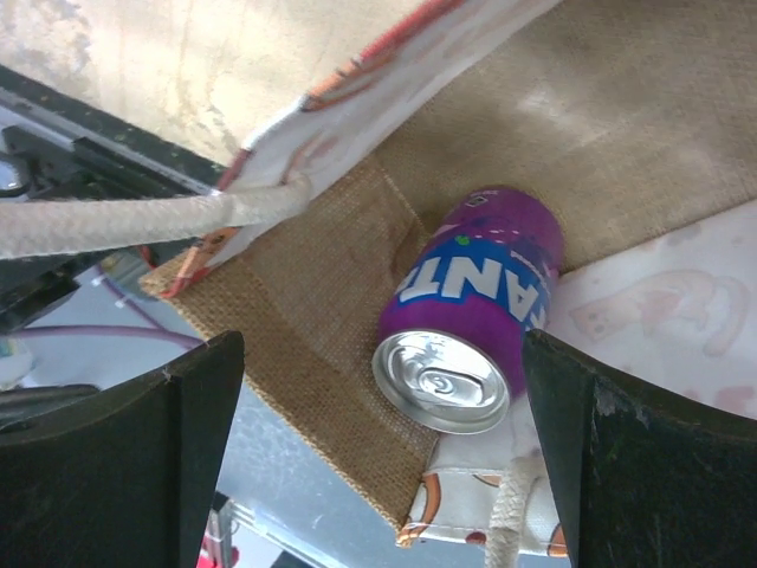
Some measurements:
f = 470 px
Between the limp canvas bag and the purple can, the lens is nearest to the purple can.
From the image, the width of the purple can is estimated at 2.1 inches.
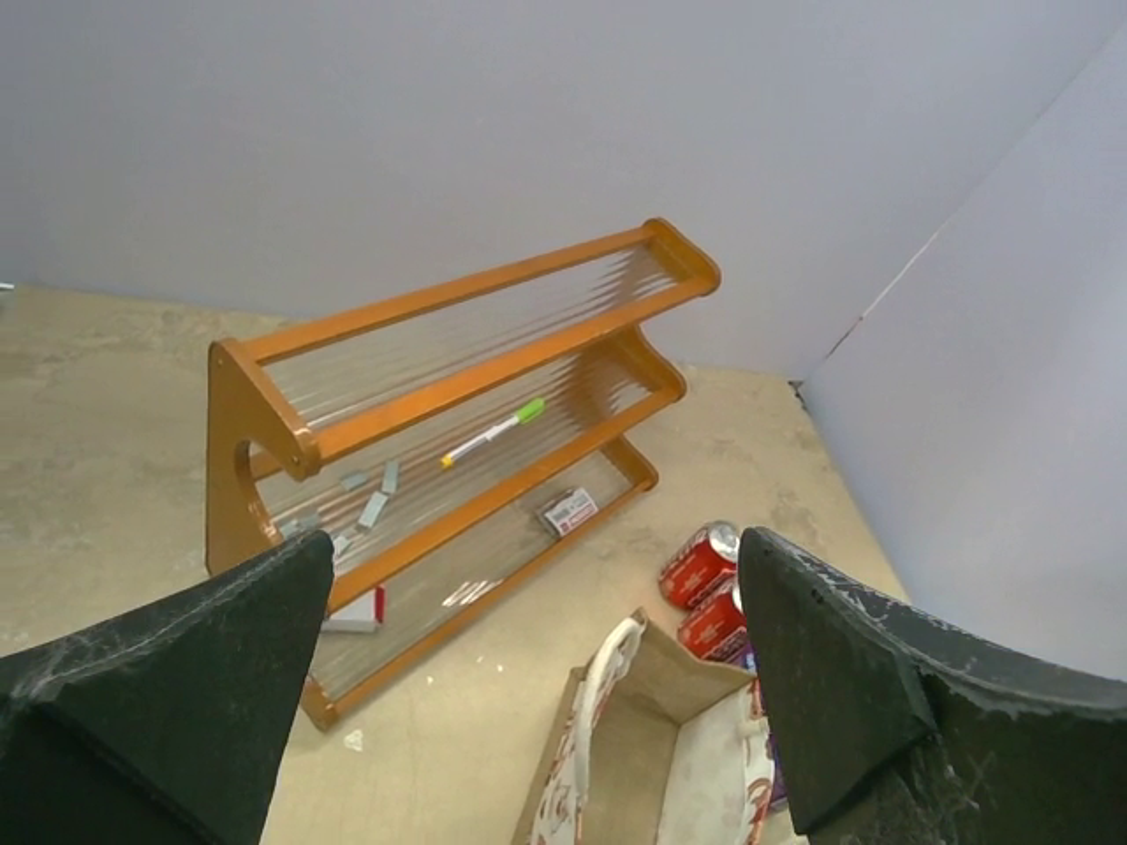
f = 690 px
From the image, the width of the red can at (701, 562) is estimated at 2.3 inches.
